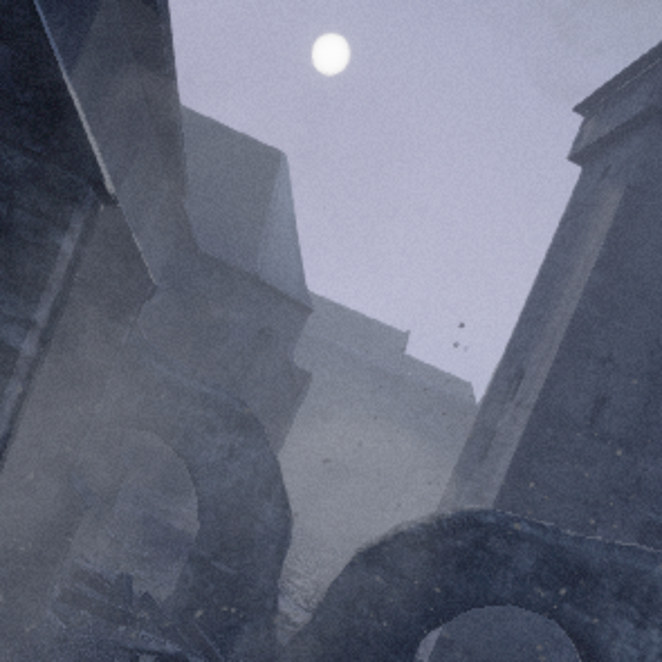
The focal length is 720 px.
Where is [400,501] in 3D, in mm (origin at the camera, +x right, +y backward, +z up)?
(3415, -36470, -8853)

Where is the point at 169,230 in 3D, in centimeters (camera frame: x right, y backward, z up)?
(-404, -1766, 241)

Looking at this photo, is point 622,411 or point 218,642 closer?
point 218,642

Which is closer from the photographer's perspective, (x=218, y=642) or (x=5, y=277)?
(x=5, y=277)

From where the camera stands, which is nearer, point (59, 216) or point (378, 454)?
point (59, 216)

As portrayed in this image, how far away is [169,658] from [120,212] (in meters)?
6.01

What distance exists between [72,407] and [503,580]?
20.8 feet

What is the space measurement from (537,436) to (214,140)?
14649 millimetres

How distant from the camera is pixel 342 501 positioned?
36030mm

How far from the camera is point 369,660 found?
985cm

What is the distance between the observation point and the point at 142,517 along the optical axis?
50.9 ft

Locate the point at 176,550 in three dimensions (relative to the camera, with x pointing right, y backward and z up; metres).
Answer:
(-3.38, -14.89, -4.79)

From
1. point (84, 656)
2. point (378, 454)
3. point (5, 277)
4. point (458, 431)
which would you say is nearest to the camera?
point (5, 277)

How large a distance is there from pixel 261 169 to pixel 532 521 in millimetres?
17169

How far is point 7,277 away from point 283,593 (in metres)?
14.2

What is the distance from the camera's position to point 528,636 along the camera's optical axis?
16198mm

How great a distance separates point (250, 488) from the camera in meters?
11.0

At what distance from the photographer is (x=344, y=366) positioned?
137 feet

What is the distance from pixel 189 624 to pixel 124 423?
334 centimetres

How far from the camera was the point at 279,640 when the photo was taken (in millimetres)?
11342

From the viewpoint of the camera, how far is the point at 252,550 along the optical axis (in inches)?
430

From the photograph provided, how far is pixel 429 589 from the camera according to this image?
9987 millimetres

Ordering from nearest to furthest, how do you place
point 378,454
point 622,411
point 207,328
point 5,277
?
point 5,277
point 622,411
point 207,328
point 378,454
